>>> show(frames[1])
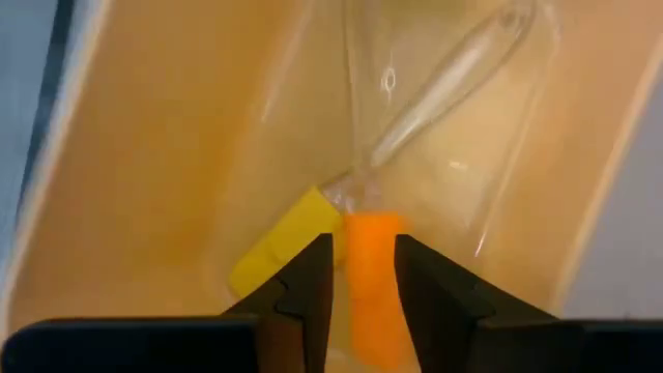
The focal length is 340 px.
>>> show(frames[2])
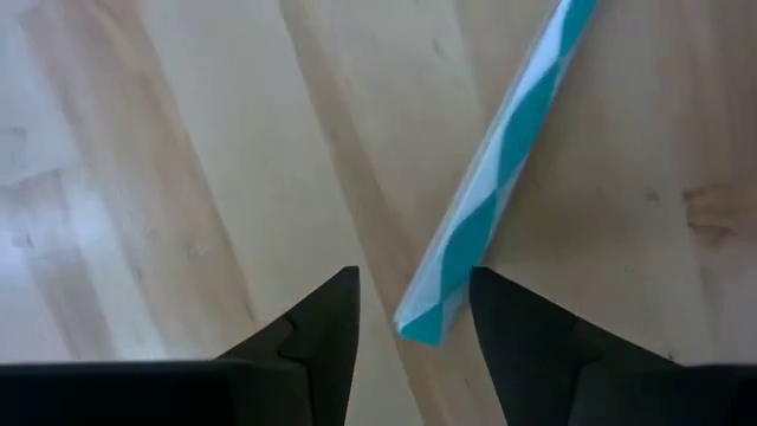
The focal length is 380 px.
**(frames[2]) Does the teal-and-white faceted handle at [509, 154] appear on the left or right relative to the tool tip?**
Right

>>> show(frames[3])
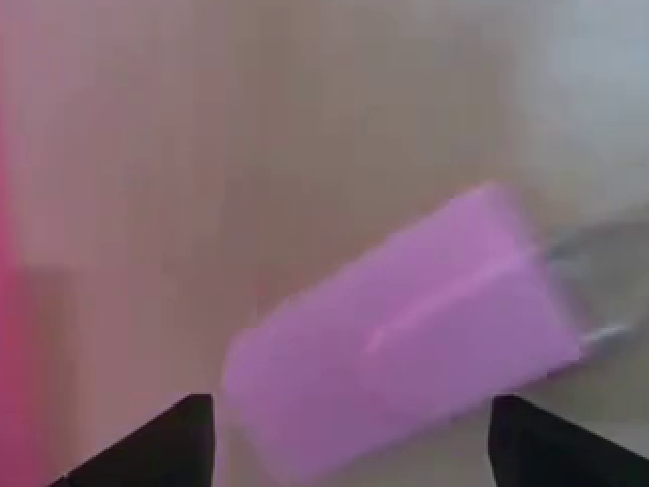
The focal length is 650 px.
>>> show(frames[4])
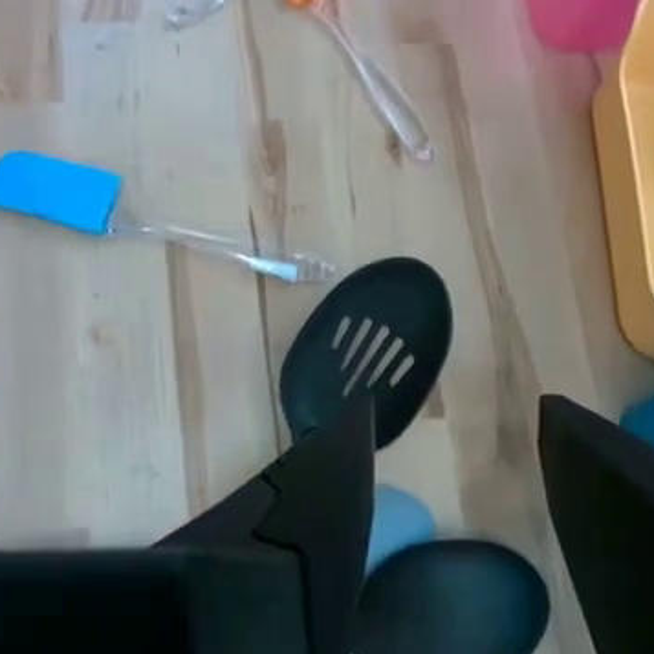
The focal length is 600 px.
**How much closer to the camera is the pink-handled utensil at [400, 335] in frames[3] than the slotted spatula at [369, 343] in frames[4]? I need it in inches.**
7.6 inches

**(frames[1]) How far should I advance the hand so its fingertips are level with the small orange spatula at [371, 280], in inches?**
About 0.4 inches

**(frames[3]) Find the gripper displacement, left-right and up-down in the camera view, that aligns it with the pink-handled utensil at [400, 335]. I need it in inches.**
0.3 inches right, 0.5 inches up

